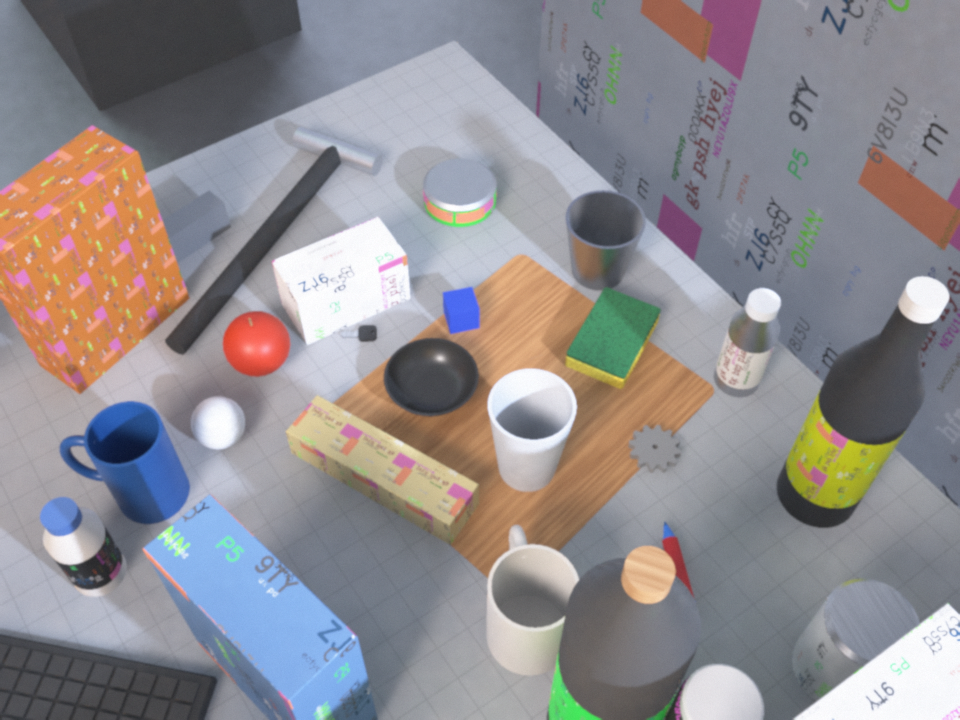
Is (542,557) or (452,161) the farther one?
(452,161)

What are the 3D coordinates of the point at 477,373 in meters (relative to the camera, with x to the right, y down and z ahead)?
(-0.003, 0.014, 1.041)

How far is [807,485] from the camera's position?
93.1cm

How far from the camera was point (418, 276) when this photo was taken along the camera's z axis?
1.151 meters

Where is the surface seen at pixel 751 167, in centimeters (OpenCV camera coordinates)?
(32.9, -23.3, 125.3)

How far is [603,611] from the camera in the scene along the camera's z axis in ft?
2.104

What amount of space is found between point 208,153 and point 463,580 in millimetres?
642

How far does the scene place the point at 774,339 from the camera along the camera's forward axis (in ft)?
3.244

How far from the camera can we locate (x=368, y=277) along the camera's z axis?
106.7cm

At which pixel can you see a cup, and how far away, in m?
[602,228], 1.147 m

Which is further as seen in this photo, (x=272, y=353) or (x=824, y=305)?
(x=824, y=305)

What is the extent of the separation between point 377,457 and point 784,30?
0.625 metres

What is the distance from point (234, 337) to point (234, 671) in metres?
0.344

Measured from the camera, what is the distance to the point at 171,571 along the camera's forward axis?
0.734m

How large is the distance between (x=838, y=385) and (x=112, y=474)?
0.616 meters

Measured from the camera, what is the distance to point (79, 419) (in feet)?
3.408

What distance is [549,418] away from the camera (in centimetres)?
97.9

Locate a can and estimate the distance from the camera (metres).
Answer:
[459,192], 1.179 metres

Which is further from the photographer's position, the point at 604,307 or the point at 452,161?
the point at 452,161
